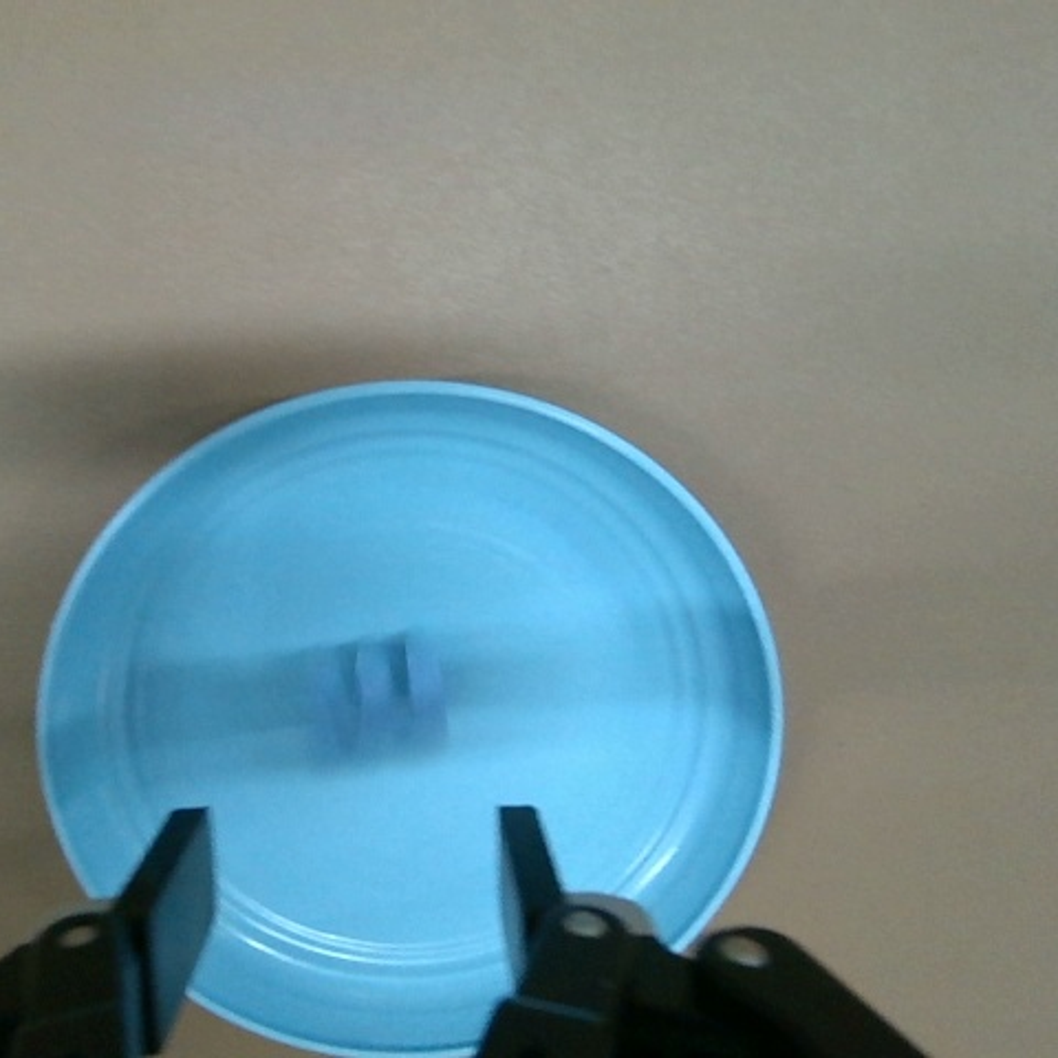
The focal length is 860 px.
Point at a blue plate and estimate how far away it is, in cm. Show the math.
Pixel: (624, 552)
Edges: (76, 876), (732, 548)
Span in pixels = sqrt((732 - 76)^2 + (876 - 548)^2) = 733 px
Real span: about 19.3 cm
Depth = focal length * real span / span in pixels = 860 * 19.3 / 733 = 22.6 cm
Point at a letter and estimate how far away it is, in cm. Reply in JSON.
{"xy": [378, 702], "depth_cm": 23.8}
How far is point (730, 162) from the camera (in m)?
0.22
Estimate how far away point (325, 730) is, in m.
0.24
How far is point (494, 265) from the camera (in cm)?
22.0
